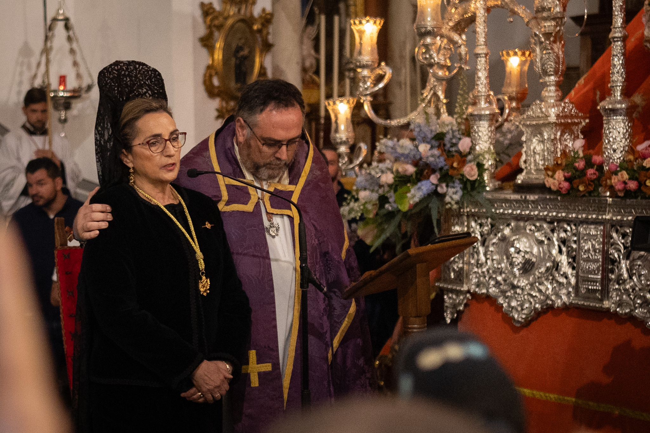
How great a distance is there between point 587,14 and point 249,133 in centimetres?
531

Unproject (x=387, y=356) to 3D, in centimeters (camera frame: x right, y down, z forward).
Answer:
(34, 76, 409)

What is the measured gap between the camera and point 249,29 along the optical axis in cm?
727

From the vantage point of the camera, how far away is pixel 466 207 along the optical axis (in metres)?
4.19

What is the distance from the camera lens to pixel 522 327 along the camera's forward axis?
407 cm

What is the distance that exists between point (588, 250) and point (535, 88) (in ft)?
16.4

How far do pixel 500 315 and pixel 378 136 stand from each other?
611 cm

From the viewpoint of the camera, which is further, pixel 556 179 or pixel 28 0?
pixel 28 0

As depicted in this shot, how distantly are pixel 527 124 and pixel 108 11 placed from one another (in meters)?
3.93

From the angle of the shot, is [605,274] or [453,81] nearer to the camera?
[605,274]

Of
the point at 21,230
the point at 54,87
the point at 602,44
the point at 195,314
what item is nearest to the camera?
the point at 195,314

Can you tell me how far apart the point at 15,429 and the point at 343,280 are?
241 centimetres

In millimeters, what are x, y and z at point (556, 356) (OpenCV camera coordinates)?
(1205, 731, 3947)

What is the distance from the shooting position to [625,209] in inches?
141

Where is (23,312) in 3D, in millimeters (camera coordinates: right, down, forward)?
(-436, 139, 1095)

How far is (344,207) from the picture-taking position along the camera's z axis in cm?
459

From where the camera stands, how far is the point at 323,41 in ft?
32.9

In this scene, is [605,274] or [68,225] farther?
[68,225]

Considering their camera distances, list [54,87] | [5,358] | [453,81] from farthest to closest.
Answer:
[453,81] > [54,87] > [5,358]

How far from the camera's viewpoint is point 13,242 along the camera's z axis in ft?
3.65

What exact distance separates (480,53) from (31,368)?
356 cm

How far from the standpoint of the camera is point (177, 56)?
255 inches

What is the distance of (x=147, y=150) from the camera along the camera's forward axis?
2740 mm
